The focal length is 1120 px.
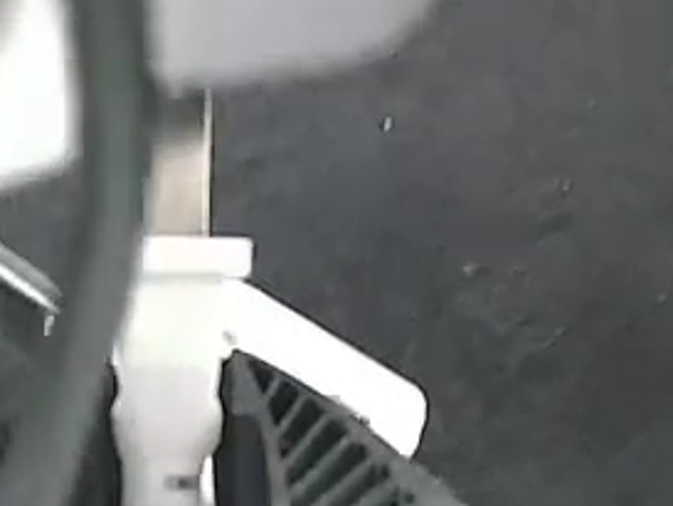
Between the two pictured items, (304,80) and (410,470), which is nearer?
(410,470)

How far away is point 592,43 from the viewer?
21.4 cm

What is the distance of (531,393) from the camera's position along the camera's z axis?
18.1 centimetres

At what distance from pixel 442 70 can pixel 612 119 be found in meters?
0.032

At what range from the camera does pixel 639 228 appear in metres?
0.197

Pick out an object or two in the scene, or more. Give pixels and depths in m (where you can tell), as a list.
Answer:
- thick black cable [77,159]
- small white two-prong plug [166,467]: 0.116 m

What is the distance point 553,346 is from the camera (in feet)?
0.607

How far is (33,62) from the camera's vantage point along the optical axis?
8.1 cm

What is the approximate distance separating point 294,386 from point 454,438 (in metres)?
0.062

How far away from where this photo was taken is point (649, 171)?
0.203 metres

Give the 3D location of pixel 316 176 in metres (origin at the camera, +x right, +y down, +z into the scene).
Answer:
(-0.003, -0.013, 0.194)

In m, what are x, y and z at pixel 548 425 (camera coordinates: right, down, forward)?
(0.033, 0.027, 0.179)

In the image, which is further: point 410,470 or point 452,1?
point 452,1

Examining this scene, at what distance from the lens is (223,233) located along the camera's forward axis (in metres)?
0.187

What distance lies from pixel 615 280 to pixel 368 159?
46 millimetres

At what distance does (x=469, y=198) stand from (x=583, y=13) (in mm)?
48

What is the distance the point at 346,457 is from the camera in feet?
0.361
